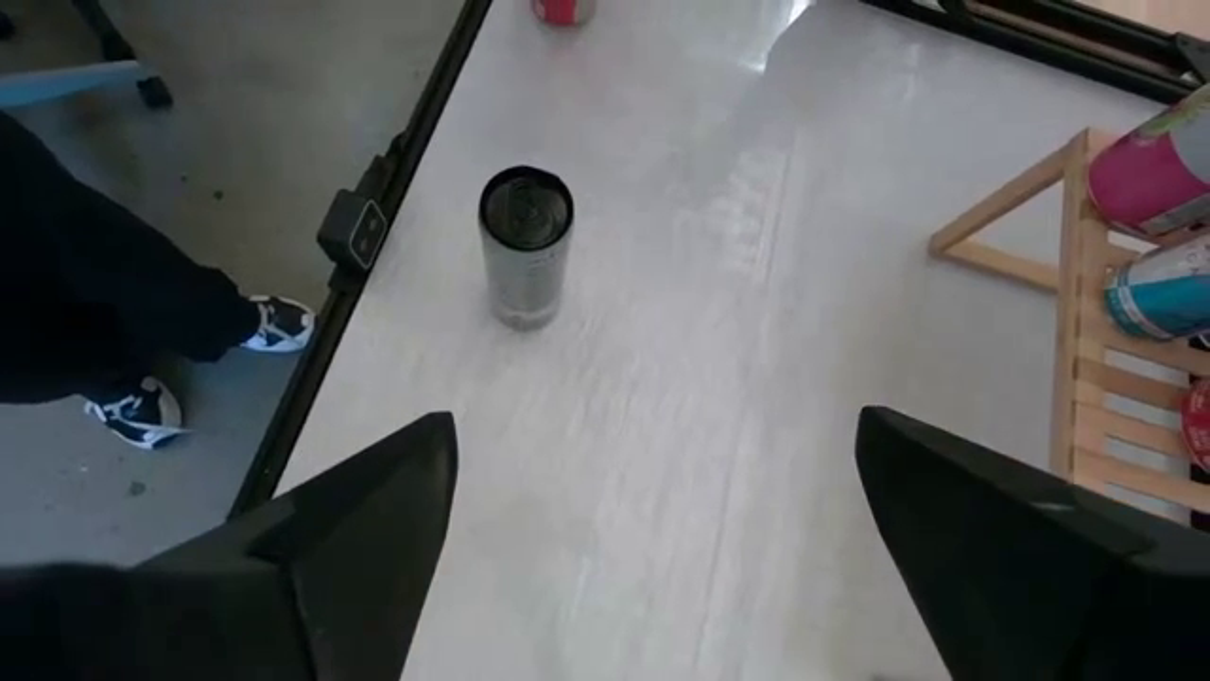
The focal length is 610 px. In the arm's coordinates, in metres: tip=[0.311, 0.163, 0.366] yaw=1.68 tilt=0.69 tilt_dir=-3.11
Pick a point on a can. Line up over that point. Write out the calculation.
Can: at (526, 209)
Spot straight below the gripper: (584, 523)
Gap right in the image ≈ -0.042 m
Gap up in the image ≈ 0.166 m
Image right, in the arm's axes = (cos(yaw), sin(yaw)) = (cos(1.68), sin(1.68)) = (-0.109, 0.994)
Image up, in the arm's axes = (-sin(yaw), cos(yaw)) = (-0.994, -0.109)
Move = gap right * image right + gap up * image up = -0.042 * (-0.109, 0.994) + 0.166 * (-0.994, -0.109) = (-0.160, -0.060) m
Target = tip + move = (0.311, 0.163) + (-0.160, -0.060) = (0.151, 0.103) m
Length of the move = sqrt((-0.160)^2 + (-0.060)^2) = 0.171 m
Lined up already (within 0.02 m)? 0.171 >= 0.02, so no
